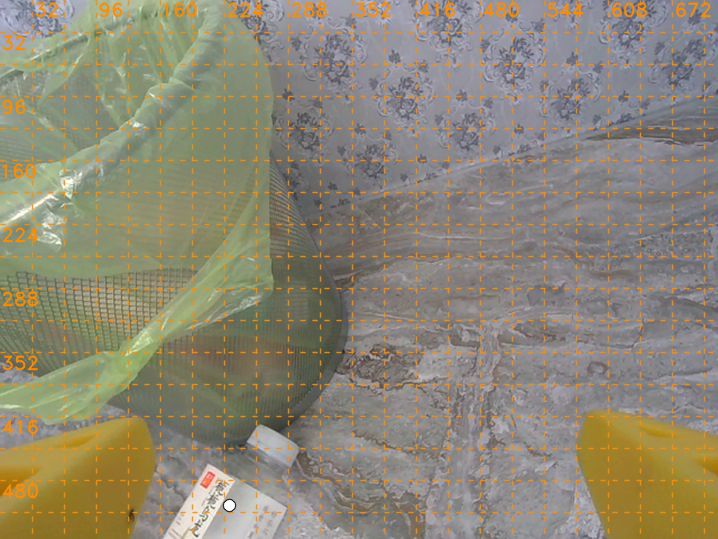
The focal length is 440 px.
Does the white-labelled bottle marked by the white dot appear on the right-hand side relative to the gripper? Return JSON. {"answer": false}
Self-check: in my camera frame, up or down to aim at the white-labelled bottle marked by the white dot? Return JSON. {"answer": "down"}
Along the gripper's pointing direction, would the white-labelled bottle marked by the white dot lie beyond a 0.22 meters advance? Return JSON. {"answer": false}
